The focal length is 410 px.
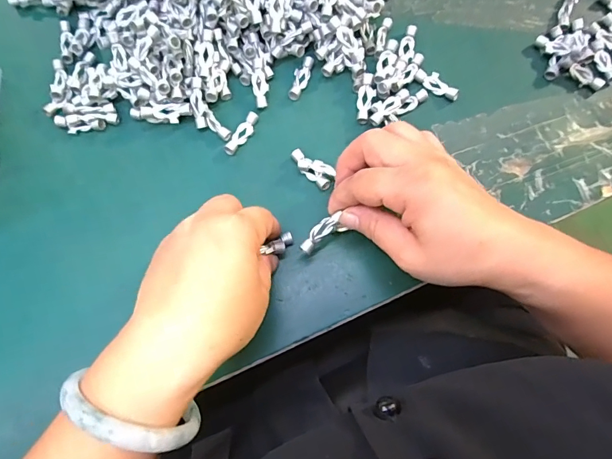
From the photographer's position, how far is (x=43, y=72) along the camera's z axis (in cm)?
34.1

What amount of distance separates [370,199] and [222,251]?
0.09 meters

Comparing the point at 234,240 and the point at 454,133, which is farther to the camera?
the point at 454,133

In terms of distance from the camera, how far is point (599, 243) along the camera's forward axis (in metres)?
1.10

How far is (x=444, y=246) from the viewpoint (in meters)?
0.22

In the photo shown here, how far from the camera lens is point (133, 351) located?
0.636 feet

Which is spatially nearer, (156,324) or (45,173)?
(156,324)

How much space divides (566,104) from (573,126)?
2.0cm

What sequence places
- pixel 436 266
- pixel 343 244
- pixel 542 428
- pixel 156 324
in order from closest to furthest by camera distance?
pixel 542 428, pixel 156 324, pixel 436 266, pixel 343 244

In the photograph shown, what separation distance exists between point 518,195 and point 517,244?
101mm

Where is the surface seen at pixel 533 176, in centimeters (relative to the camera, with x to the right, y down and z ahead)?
(17.1, -4.0, 30.5)

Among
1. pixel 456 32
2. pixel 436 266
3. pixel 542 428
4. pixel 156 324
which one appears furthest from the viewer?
pixel 456 32

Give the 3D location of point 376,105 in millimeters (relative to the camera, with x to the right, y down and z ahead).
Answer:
(55, -96, 314)

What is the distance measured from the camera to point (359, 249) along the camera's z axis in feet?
0.96

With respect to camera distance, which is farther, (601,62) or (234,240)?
(601,62)

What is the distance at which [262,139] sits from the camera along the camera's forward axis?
1.045 ft

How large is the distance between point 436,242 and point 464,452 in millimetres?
102

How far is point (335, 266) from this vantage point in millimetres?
293

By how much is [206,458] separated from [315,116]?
26.9 cm

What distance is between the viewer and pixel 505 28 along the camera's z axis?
0.34m

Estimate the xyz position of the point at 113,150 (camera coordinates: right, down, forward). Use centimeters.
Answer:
(-15.2, -6.2, 32.2)

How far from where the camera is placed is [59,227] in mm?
306

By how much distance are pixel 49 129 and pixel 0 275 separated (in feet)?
0.39
